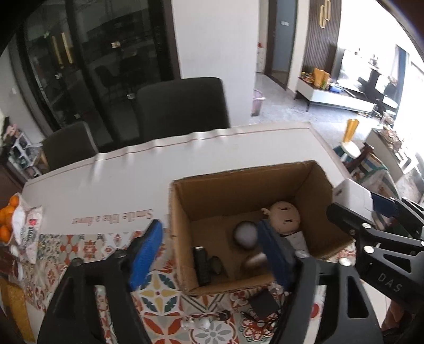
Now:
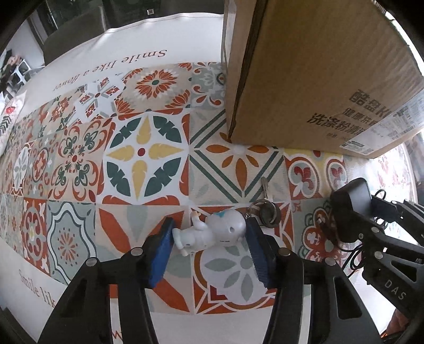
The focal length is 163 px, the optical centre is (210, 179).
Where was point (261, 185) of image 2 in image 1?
[216, 304]
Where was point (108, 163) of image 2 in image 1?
[141, 297]
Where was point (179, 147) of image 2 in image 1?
[175, 291]
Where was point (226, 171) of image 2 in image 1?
[198, 301]
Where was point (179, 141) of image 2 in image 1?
[174, 288]
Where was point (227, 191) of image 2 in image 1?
[199, 308]
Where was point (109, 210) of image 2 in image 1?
[148, 318]
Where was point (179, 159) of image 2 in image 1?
[176, 296]
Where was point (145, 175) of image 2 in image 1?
[162, 304]
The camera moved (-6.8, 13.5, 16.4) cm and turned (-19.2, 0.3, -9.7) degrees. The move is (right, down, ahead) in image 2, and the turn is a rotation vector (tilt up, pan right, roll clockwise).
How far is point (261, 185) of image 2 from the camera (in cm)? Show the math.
Match in image 1: (216, 304)
Lens distortion: too large to triangulate
Depth ≈ 13.7 cm
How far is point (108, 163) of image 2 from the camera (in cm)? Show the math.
Match in image 1: (141, 297)
Lens distortion: too large to triangulate
Depth ≈ 13.9 cm
